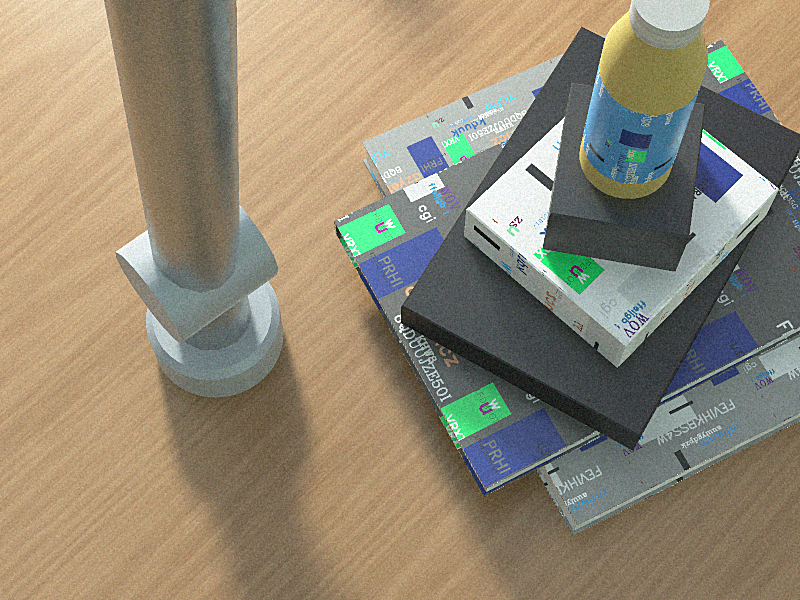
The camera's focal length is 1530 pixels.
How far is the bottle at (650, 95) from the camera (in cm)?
64.3
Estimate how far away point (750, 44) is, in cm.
90.2
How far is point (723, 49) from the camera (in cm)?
85.7
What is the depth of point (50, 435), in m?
0.806
